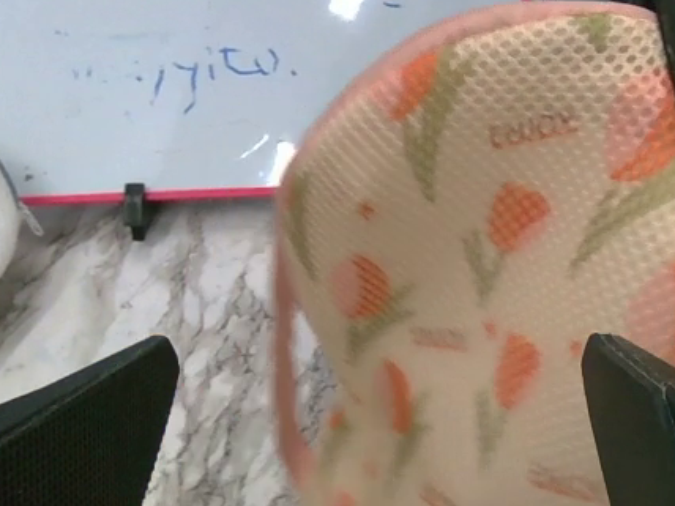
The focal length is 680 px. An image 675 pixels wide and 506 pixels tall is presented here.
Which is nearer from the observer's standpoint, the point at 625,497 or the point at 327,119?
the point at 625,497

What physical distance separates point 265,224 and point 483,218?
1.145 ft

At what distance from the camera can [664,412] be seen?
0.101m

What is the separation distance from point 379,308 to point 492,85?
3.18 inches

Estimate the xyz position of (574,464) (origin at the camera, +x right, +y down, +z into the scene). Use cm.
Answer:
(6.2, 5.5, 17.1)

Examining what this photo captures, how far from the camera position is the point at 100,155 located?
1.674 feet

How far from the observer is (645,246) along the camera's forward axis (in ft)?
0.500

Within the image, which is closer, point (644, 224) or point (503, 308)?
point (644, 224)

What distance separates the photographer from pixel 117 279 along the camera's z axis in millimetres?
502

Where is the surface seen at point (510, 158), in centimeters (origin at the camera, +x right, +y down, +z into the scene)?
(4.4, -2.4, 17.0)

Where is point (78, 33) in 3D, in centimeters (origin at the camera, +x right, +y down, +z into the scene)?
(-19.0, -16.2, 52.9)

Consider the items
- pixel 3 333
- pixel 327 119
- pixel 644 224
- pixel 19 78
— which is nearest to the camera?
pixel 644 224

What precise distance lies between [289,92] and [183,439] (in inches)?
9.86

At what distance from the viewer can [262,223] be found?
51.8 centimetres

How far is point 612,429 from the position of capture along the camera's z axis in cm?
12.8

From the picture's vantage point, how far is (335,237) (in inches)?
8.25

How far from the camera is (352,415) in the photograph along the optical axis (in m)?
0.256

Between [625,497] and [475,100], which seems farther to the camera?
[475,100]

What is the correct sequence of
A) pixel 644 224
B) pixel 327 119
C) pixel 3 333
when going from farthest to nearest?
1. pixel 3 333
2. pixel 327 119
3. pixel 644 224

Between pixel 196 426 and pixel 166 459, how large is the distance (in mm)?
25

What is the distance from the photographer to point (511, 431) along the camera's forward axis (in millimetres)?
186

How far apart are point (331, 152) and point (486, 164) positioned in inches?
1.78

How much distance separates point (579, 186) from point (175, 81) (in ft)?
1.340
